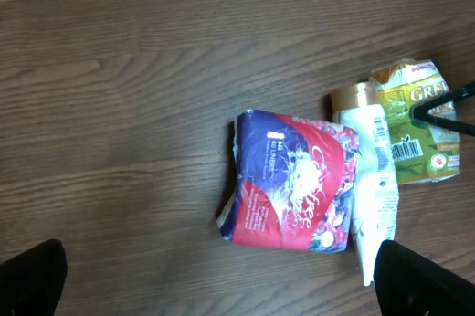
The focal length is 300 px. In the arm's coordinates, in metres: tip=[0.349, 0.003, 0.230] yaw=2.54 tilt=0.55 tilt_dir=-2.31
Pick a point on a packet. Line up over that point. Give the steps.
Packet: at (288, 210)
Spot straight below the gripper: (197, 201)
Offset right in the picture ≈ 0.084 m
Offset up in the picture ≈ -0.004 m
Picture right, in the arm's axes = (cos(yaw), sin(yaw)) = (cos(2.54), sin(2.54)) = (-0.824, 0.566)
Picture up, in the arm's axes = (-sin(yaw), cos(yaw)) = (-0.566, -0.824)
Move = offset right * picture right + offset up * picture up = 0.084 * (-0.824, 0.566) + (-0.004) * (-0.566, -0.824) = (-0.067, 0.051) m
Target = tip + move = (0.349, 0.003) + (-0.067, 0.051) = (0.282, 0.054) m
Distance to move = sqrt((-0.067)^2 + 0.051^2) = 0.084 m
Lined up before moving (within 0.02 m)? 0.084 >= 0.02, so no
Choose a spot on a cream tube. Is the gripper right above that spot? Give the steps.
Cream tube: at (358, 110)
Spot straight below the gripper: (197, 201)
Offset right in the picture ≈ 0.167 m
Offset up in the picture ≈ 0.098 m
Picture right, in the arm's axes = (cos(yaw), sin(yaw)) = (cos(2.54), sin(2.54)) = (-0.824, 0.566)
Picture up, in the arm's axes = (-sin(yaw), cos(yaw)) = (-0.566, -0.824)
Move = offset right * picture right + offset up * picture up = 0.167 * (-0.824, 0.566) + 0.098 * (-0.566, -0.824) = (-0.193, 0.014) m
Target = tip + move = (0.349, 0.003) + (-0.193, 0.014) = (0.156, 0.017) m
Distance to move = sqrt((-0.193)^2 + 0.014^2) = 0.194 m
Lined up (within 0.02 m)? 0.194 >= 0.02, so no
